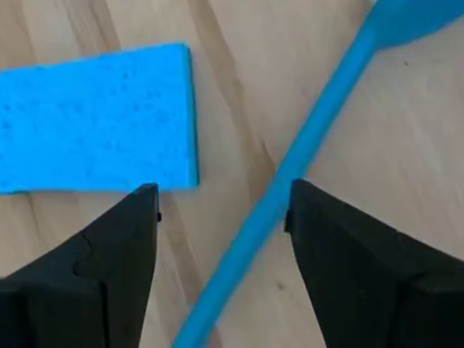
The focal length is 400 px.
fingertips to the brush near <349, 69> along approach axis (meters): 0.049
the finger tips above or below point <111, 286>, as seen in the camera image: above
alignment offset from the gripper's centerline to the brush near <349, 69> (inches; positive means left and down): (-2.0, -1.0)
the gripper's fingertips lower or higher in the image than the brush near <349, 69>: lower
